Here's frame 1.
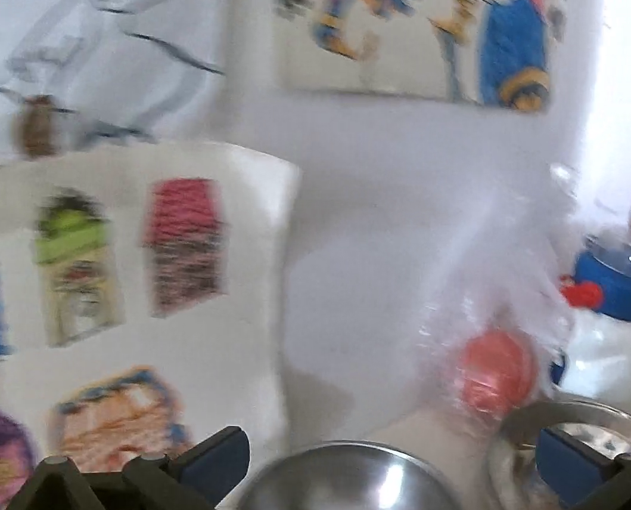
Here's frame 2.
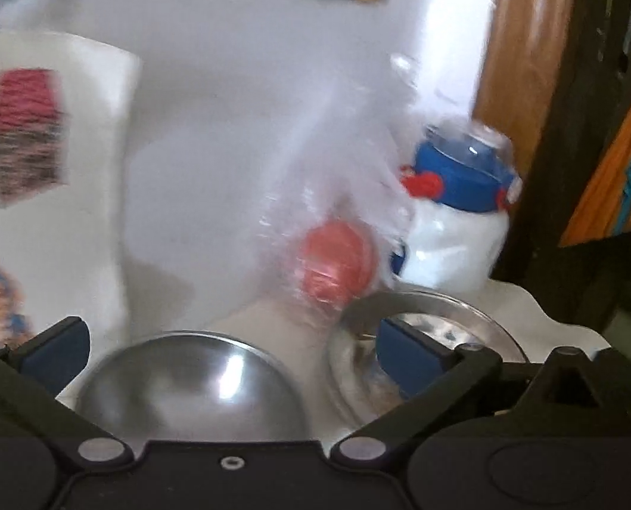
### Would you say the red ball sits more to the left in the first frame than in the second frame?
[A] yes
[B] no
[B]

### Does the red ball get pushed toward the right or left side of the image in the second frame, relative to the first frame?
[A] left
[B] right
[A]

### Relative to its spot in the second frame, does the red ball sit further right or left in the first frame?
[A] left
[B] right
[B]

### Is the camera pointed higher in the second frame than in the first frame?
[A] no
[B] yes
[A]

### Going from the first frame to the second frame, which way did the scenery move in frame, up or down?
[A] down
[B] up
[B]

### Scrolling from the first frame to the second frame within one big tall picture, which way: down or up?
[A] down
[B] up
[A]

